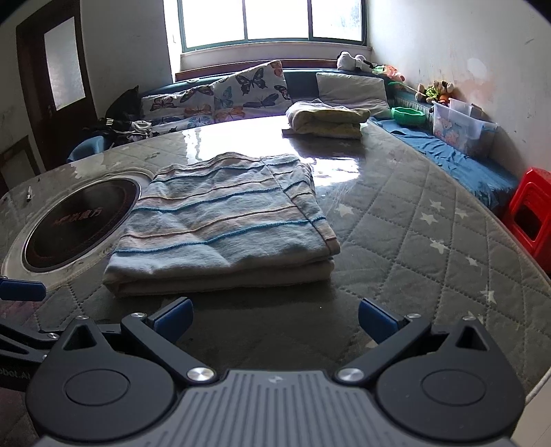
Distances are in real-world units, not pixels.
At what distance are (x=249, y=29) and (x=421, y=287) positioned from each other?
9.639 feet

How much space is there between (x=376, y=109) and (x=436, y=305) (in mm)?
1910

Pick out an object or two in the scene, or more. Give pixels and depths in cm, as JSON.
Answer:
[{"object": "folded striped blanket", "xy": [224, 224], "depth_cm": 22.2}, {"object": "round induction cooktop", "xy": [83, 220], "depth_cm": 30.6}, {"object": "quilted bench", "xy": [413, 241], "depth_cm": 23.1}]

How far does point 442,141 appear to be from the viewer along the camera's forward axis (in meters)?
1.299

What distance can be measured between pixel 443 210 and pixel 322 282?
0.648 feet

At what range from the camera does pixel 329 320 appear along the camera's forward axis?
6.85 inches

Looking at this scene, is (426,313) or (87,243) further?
(87,243)

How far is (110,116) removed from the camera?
1552 millimetres

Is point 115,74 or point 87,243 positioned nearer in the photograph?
point 87,243

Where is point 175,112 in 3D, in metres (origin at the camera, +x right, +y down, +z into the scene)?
(-0.745, -0.933, 1.626)

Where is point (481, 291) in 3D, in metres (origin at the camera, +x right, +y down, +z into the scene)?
(0.188, 0.049, 0.173)

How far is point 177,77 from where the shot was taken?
6.104 ft

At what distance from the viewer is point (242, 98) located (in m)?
1.671

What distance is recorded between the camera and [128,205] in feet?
1.059

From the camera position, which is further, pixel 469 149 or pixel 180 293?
pixel 469 149

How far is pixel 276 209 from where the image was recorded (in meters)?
0.228

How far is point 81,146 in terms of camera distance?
117.7cm

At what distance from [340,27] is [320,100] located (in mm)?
1382
